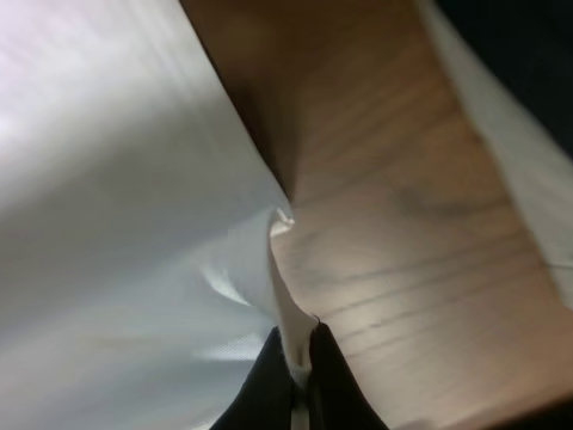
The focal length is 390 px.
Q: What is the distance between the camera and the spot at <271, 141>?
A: Close to 196 mm.
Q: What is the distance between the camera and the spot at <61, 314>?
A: Close to 209 mm.
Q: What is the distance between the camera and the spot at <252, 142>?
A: Close to 196 mm.
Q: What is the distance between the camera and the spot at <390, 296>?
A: Close to 230 mm.
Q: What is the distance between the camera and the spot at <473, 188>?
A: Close to 205 mm.
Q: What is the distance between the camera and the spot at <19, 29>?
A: Close to 162 mm.
